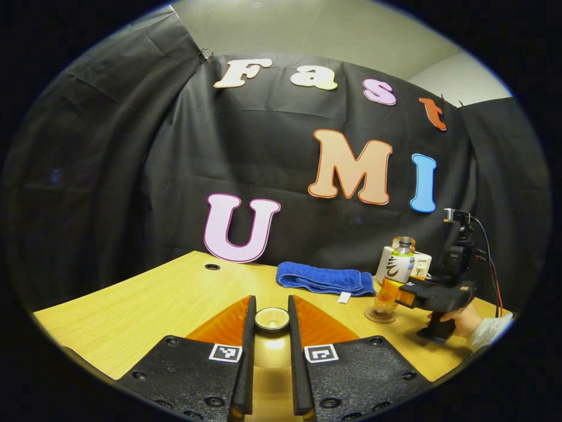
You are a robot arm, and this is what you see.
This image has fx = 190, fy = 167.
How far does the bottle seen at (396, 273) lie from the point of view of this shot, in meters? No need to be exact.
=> 0.34 meters
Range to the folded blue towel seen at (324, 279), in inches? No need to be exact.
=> 23 inches
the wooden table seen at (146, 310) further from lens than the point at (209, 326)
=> yes
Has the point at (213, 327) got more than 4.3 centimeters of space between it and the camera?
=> yes
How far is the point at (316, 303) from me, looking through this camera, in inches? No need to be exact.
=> 18 inches
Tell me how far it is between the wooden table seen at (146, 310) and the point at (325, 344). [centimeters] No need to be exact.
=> 36 centimeters
